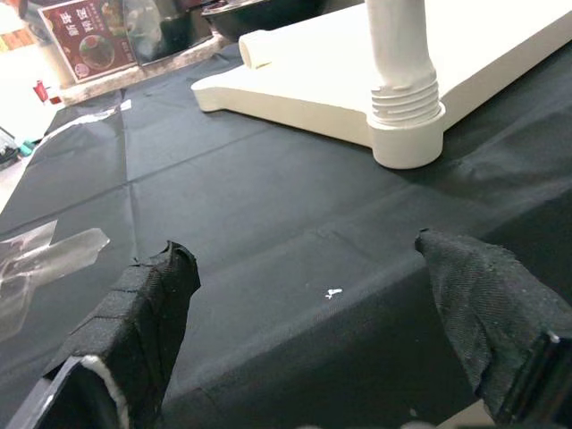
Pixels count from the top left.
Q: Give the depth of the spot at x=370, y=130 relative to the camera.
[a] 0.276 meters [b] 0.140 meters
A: [a] 0.276 meters
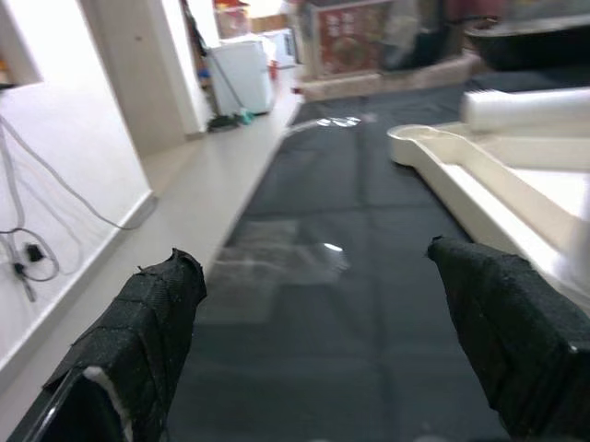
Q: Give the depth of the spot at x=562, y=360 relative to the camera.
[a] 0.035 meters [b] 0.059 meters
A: [b] 0.059 meters
